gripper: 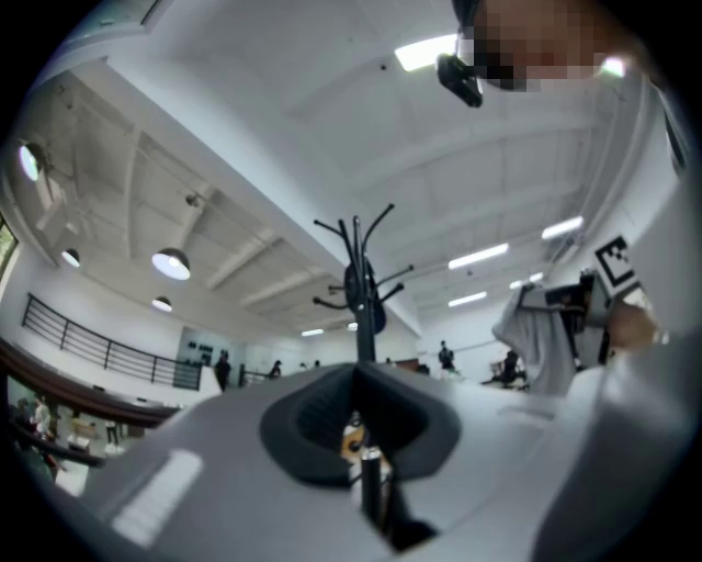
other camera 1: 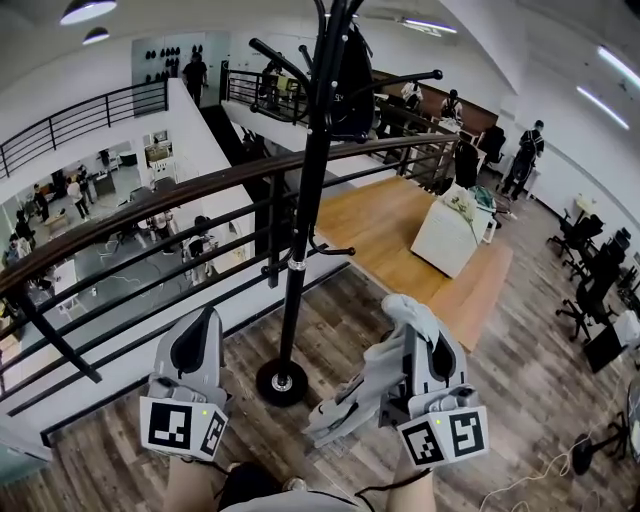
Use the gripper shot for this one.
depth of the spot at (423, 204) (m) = 2.76
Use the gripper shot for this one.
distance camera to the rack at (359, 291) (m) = 0.47
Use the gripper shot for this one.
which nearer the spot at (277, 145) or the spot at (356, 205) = spot at (277, 145)
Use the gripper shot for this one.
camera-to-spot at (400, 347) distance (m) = 5.88
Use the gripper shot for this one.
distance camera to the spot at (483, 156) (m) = 1.86
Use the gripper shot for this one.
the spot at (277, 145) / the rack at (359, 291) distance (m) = 1.58
